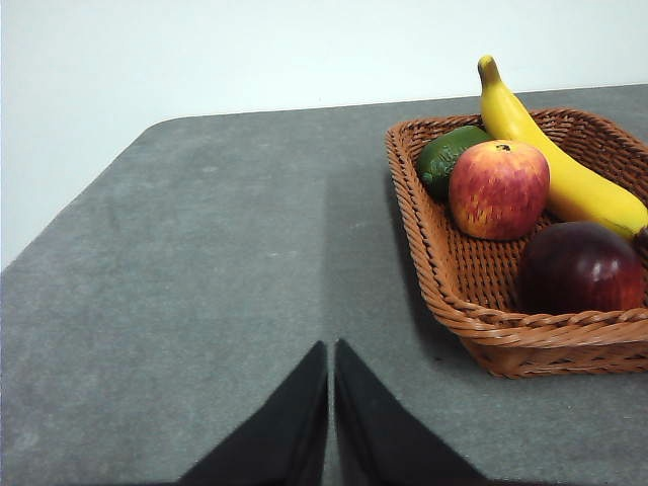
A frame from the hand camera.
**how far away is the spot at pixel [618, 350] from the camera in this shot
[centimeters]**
~23.2 cm

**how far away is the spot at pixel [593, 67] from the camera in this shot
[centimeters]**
~69.5 cm

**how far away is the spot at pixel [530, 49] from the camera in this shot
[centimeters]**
~67.8 cm

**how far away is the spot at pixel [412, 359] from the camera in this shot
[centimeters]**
~27.0 cm

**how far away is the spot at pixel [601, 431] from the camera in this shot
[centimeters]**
~22.4 cm

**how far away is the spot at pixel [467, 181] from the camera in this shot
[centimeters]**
~32.6 cm

